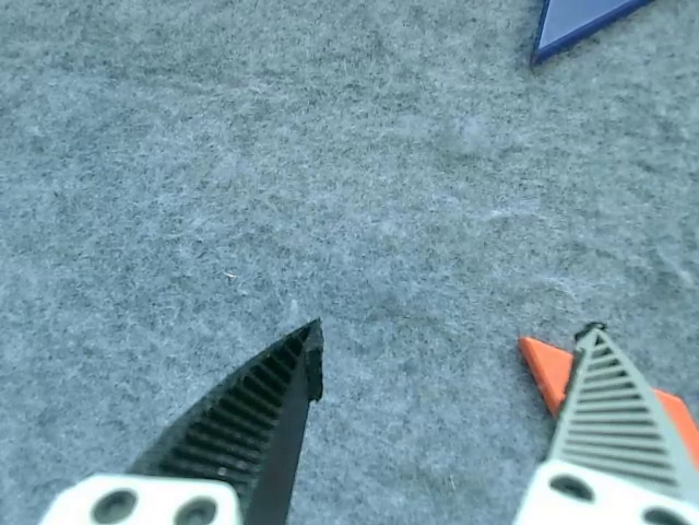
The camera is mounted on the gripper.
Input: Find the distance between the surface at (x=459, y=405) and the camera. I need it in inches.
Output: 6.3 in
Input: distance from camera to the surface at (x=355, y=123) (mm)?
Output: 185 mm
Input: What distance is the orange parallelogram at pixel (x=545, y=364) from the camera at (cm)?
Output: 15.1 cm
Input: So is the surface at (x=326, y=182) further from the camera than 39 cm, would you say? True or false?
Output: False
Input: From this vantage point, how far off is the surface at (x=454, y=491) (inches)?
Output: 6.1 in
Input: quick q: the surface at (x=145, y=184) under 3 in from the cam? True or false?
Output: False
